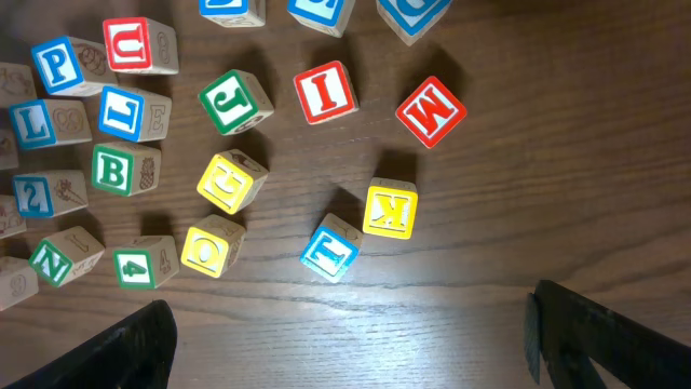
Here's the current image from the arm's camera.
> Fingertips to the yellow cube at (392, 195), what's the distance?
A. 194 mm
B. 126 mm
B. 126 mm
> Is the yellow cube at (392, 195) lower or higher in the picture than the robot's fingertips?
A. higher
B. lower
A. higher
